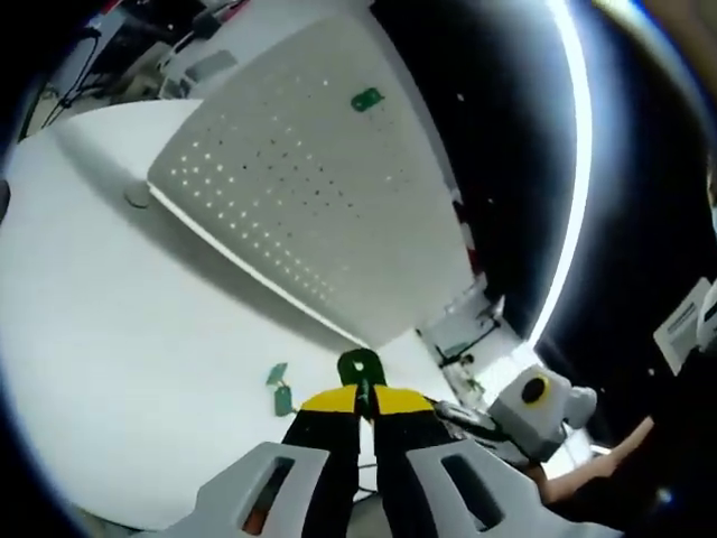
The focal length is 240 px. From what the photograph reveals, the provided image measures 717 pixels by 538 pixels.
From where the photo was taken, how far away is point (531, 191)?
2.25 metres

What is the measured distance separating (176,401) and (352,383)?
0.16m

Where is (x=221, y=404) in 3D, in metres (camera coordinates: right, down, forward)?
(-0.139, 0.128, 0.180)

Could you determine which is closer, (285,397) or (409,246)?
(285,397)

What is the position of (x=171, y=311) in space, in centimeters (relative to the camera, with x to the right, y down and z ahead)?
(-20.2, 3.9, 19.2)

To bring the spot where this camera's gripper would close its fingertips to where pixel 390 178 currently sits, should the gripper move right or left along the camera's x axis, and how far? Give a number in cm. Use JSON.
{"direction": "right", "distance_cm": 4.8}

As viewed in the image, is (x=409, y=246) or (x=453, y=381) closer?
(x=409, y=246)

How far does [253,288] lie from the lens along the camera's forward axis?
36.9 centimetres

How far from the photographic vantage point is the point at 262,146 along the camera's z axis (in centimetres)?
26.4

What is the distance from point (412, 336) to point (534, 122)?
2376 mm

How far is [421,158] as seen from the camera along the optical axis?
0.35 m

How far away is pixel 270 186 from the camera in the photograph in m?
0.31

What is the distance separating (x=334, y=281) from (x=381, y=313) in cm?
17.9

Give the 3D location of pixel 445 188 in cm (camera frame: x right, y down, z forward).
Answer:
(15.5, -15.9, 40.6)

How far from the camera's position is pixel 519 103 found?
4.877ft

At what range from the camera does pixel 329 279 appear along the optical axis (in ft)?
1.50

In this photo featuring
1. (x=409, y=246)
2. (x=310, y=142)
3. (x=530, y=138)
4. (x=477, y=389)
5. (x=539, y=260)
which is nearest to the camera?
(x=310, y=142)

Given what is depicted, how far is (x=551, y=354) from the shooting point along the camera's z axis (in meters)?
3.80

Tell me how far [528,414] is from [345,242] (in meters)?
0.37

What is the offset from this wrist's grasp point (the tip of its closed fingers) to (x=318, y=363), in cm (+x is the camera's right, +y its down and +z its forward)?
(-7.5, 10.9, 27.6)

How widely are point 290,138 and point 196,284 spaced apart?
226 mm

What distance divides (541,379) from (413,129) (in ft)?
1.18

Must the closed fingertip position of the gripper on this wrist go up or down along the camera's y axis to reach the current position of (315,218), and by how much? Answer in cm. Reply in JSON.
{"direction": "up", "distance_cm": 13.9}

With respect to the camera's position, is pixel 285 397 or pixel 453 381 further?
pixel 453 381

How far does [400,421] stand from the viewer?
0.07 metres

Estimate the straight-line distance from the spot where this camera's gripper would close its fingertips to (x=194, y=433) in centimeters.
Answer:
16.4

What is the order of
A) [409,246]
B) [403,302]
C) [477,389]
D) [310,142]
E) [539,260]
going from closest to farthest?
[310,142], [409,246], [403,302], [539,260], [477,389]
